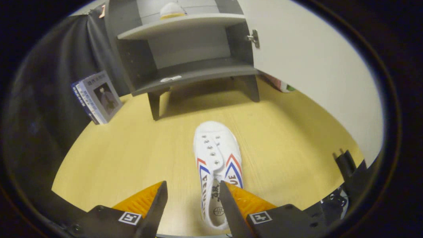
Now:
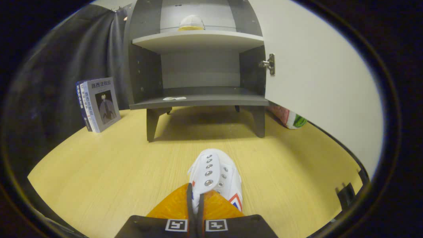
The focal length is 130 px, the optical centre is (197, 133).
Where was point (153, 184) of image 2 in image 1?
[168, 156]
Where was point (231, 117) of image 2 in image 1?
[226, 85]
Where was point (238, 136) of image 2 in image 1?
[235, 103]
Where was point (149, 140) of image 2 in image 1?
[155, 118]
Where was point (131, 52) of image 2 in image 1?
[119, 46]
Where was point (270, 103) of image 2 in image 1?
[260, 72]
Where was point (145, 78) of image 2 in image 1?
[138, 65]
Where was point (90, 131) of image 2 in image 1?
[97, 124]
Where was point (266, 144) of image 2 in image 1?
[262, 108]
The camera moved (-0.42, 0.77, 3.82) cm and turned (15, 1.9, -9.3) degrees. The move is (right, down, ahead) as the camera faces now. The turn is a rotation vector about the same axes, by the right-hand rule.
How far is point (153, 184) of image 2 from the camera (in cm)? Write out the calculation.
In image 1: (168, 156)
Lens distortion: too large to triangulate
Estimated depth ≈ 21.9 cm
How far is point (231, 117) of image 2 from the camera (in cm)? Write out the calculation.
In image 1: (226, 85)
Lens distortion: too large to triangulate
Estimated depth ≈ 50.3 cm
